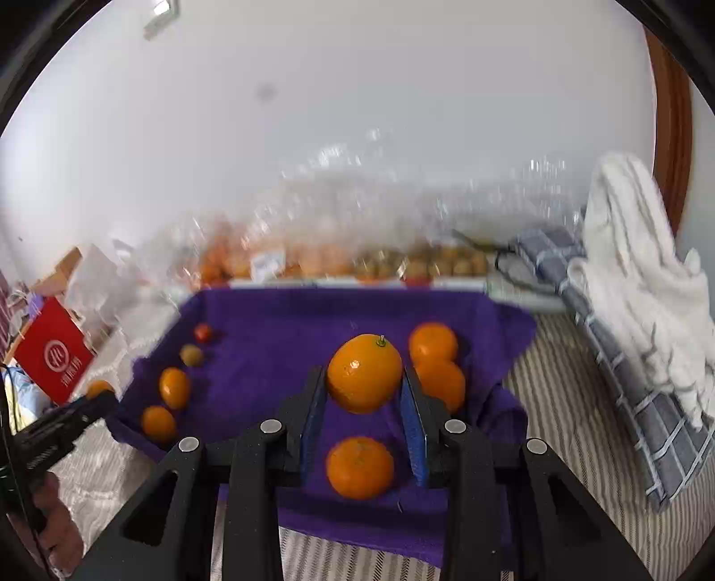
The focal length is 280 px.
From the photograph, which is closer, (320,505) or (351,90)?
(320,505)

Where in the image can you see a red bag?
(53,348)

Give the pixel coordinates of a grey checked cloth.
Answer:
(625, 379)

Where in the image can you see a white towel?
(634, 276)

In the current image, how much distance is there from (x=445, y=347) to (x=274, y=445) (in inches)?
6.12

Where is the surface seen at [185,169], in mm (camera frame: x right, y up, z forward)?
(-307, 232, 365)

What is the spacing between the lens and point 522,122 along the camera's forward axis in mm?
253

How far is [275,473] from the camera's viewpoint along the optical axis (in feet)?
0.211

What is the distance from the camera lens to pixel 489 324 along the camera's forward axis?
0.204m

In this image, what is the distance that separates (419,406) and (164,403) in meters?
0.264

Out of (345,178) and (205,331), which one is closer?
(205,331)

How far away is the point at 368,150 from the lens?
0.917 feet

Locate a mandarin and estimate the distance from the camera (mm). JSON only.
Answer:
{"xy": [360, 466], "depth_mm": 137}

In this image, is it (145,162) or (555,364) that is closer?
(555,364)

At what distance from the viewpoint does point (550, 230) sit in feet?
0.826

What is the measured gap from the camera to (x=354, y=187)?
1.039ft

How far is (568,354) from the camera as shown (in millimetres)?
202

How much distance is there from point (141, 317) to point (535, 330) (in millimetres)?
548

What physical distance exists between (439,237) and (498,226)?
7.1cm

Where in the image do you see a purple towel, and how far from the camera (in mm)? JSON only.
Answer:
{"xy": [286, 321], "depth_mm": 284}

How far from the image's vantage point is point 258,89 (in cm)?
27.5

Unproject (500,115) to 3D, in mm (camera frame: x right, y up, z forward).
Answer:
(174, 236, 255)
